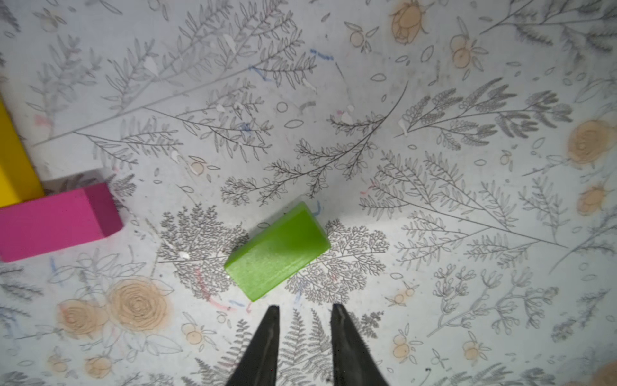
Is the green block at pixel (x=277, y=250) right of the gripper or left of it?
left
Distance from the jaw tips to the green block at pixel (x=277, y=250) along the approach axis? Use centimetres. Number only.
3.9
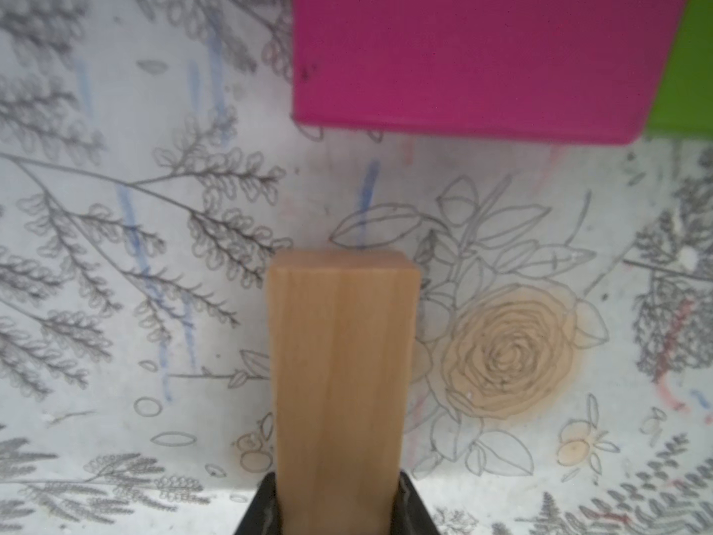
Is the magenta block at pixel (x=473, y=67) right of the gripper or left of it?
right
